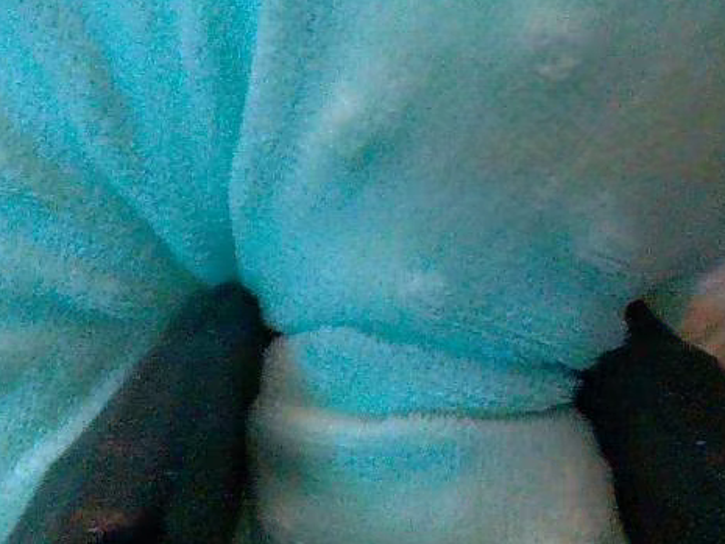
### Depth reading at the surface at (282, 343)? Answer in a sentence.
The range from the camera to the surface at (282, 343) is 8.3 centimetres.

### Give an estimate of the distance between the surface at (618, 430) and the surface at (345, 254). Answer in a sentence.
The real-world distance between the surface at (618, 430) and the surface at (345, 254) is approximately 3.9 centimetres.

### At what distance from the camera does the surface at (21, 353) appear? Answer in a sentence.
From where the picture was taken, the surface at (21, 353) is about 8.5 centimetres away.

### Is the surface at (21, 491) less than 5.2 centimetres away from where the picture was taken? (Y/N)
N.

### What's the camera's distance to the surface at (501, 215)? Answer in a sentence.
The distance from the camera to the surface at (501, 215) is 6.5 centimetres.

